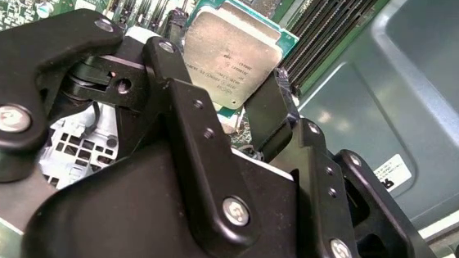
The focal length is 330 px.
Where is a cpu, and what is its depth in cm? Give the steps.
Position in the image: (233, 62)
Edge pixels: (188, 26), (267, 77)
Size in pixels = sqrt((267 - 188)**2 + (77 - 26)**2) = 94 px
Actual size ~ 4.4 cm
Depth = focal length * actual size / size in pixels = 330 * 4.4 / 94 = 15.4 cm
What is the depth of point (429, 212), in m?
0.144
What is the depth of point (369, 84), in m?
0.214
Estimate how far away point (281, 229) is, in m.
0.081
